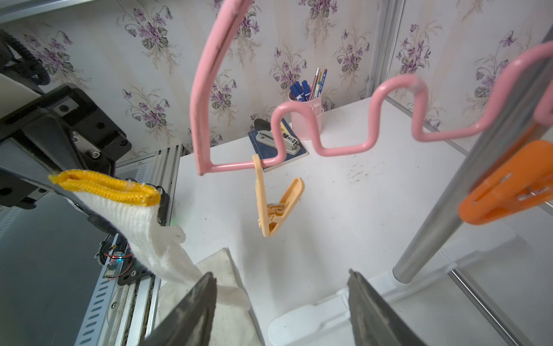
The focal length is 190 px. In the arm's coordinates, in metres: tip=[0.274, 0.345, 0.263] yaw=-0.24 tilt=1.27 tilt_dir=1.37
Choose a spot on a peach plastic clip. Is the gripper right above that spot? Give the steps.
Peach plastic clip: pixel (498, 198)
Where the gripper would land: below the image
Offset right in the image ≈ 0.129 m
Offset up in the image ≈ 0.039 m
Image right, in the arm's axes = (cos(yaw), sin(yaw)) = (cos(-0.24), sin(-0.24)) = (0.971, -0.238)
Image up, in the arm's axes = (-sin(yaw), cos(yaw)) = (0.238, 0.971)
Move = offset right × image right + offset up × image up = 0.129 × (0.971, -0.238) + 0.039 × (0.238, 0.971) = (0.135, 0.007) m
New position = tip + move = (0.274, 0.345) + (0.135, 0.007) = (0.409, 0.352) m
Distance to move = √(0.135² + 0.007²) = 0.135 m
Lined up (within 0.02 m)? 0.135 ≥ 0.02, so no
